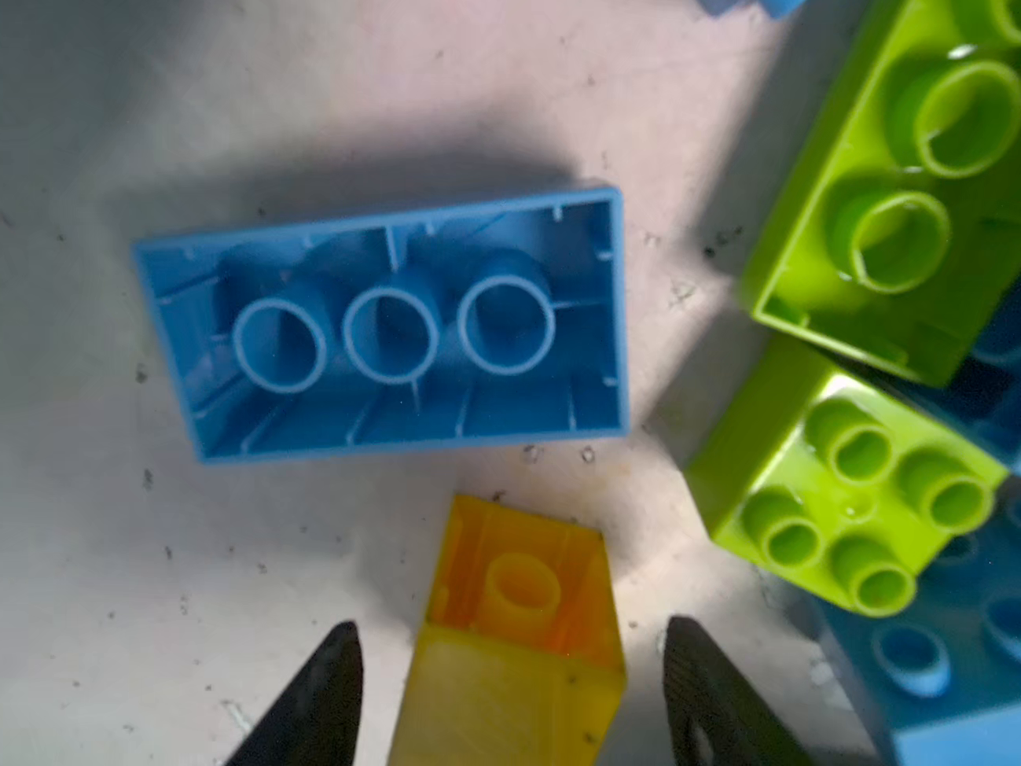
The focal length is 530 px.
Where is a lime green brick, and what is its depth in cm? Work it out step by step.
Position in the image: (838, 485)
Opposite edges: (786, 578), (891, 399)
Size in the image = √((891 - 786)² + (578 - 399)²) = 208 px
Actual size ≈ 3.0 cm
Distance from the camera = focal length × actual size / size in the image = 530 × 3.0 / 208 = 7.6 cm
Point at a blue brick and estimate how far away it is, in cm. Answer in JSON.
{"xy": [429, 328], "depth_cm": 7.2}
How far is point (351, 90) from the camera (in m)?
0.083
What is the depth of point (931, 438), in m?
0.077
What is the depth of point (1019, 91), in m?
0.068
